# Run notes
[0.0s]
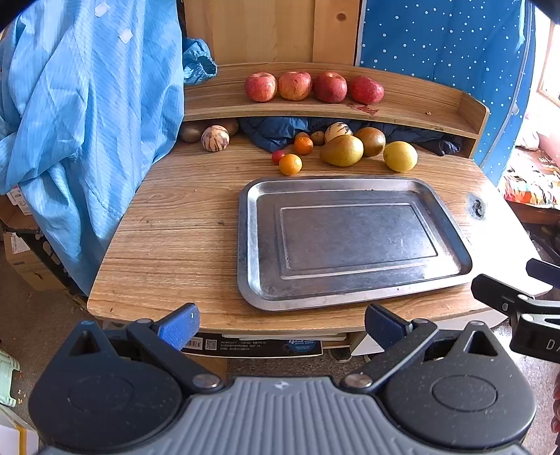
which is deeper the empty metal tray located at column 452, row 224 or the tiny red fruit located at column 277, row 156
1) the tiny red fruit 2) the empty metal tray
1) the tiny red fruit

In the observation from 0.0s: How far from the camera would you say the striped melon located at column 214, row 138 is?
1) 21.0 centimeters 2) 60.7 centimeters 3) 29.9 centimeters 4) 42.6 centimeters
4) 42.6 centimeters

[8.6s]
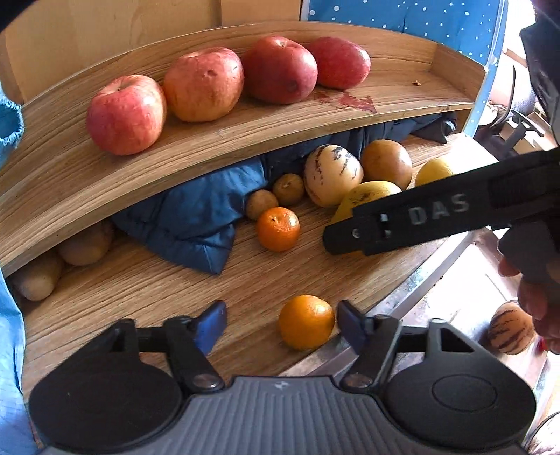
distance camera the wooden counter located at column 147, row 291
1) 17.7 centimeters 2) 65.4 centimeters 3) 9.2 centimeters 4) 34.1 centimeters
1) 17.7 centimeters

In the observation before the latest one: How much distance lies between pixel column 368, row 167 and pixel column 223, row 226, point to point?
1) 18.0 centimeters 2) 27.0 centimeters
2) 27.0 centimeters

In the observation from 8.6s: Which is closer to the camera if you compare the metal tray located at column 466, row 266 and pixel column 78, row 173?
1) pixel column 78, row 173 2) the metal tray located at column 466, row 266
1) pixel column 78, row 173

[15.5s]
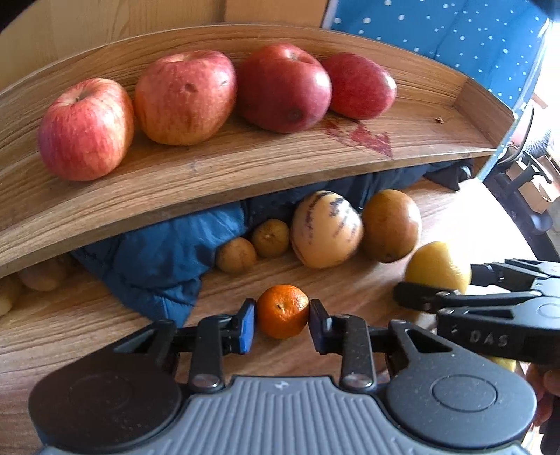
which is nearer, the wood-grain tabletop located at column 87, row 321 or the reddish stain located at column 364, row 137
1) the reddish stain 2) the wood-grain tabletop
2) the wood-grain tabletop

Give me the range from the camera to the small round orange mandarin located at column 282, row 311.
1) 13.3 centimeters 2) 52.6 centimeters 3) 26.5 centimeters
1) 13.3 centimeters

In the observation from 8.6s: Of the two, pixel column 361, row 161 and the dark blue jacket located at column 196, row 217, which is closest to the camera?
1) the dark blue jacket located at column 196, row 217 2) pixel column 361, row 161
1) the dark blue jacket located at column 196, row 217

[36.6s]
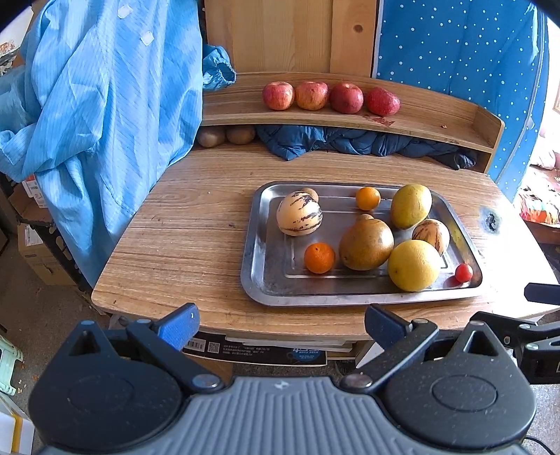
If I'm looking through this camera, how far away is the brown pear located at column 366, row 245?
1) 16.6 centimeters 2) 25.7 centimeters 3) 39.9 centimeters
2) 25.7 centimeters

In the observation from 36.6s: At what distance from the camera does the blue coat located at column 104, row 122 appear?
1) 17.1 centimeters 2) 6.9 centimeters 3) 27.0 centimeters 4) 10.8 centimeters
3) 27.0 centimeters

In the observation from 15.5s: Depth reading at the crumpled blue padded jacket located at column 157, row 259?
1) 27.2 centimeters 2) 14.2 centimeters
2) 14.2 centimeters

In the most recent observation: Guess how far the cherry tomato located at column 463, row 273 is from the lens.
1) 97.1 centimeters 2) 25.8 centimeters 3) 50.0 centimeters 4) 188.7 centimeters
2) 25.8 centimeters

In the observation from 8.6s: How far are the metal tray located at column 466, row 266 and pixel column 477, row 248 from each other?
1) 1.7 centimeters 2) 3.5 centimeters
2) 3.5 centimeters

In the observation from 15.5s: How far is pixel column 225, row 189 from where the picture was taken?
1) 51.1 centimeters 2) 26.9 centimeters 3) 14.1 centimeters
3) 14.1 centimeters

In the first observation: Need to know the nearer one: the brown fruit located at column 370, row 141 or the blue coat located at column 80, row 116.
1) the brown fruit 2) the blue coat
2) the blue coat

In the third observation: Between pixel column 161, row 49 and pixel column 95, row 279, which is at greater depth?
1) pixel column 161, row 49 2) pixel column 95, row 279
2) pixel column 95, row 279

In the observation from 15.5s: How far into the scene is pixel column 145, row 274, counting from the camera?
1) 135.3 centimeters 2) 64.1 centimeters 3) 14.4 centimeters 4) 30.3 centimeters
3) 14.4 centimeters

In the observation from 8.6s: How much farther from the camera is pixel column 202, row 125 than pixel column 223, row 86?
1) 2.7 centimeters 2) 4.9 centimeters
1) 2.7 centimeters

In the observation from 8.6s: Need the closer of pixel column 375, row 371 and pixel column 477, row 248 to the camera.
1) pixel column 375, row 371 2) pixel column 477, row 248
1) pixel column 375, row 371

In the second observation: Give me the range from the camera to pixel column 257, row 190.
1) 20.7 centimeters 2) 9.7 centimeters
1) 20.7 centimeters

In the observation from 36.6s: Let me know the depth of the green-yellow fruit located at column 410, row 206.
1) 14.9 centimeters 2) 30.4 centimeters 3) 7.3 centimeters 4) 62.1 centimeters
2) 30.4 centimeters

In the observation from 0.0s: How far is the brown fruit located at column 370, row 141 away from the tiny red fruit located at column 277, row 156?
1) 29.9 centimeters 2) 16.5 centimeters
2) 16.5 centimeters

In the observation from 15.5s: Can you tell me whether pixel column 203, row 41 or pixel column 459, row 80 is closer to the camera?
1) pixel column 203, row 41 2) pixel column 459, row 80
1) pixel column 203, row 41

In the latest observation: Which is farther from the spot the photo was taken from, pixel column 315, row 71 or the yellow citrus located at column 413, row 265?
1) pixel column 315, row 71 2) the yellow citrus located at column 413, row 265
1) pixel column 315, row 71

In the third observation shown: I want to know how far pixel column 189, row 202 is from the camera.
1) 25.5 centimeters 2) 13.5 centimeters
2) 13.5 centimeters

